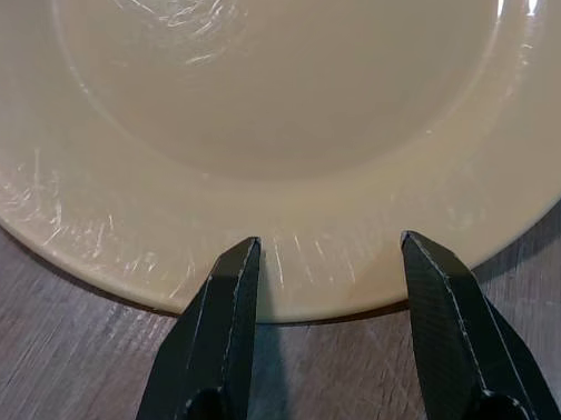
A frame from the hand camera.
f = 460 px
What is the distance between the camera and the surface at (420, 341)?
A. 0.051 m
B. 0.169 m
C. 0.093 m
C
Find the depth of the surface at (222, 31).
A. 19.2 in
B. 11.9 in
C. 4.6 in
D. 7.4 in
C
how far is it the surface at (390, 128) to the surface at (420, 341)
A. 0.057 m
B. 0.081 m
A
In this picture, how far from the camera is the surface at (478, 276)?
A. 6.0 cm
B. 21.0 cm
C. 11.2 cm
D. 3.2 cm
C
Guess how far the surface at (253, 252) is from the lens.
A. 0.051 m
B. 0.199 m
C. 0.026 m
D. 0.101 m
D
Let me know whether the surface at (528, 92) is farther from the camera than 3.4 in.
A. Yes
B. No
A
